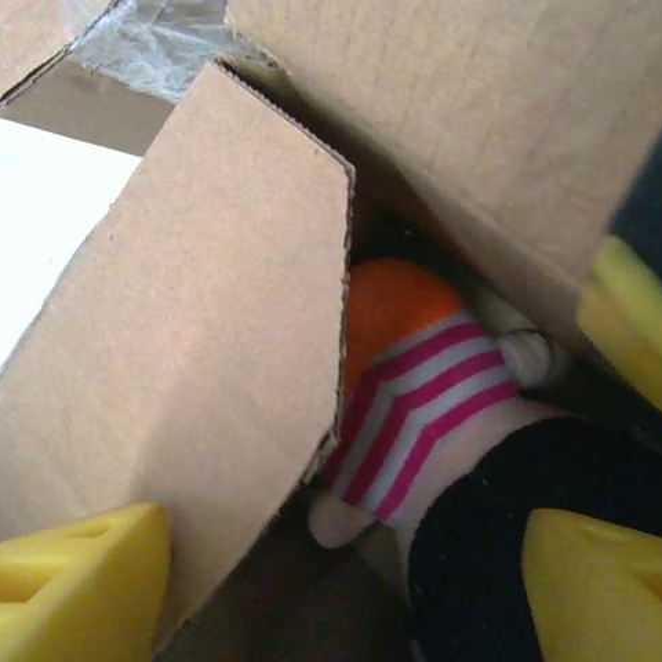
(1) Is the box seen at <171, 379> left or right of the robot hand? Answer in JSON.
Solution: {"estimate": "left"}
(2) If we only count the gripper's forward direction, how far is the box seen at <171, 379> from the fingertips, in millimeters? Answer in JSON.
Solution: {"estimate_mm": 13}
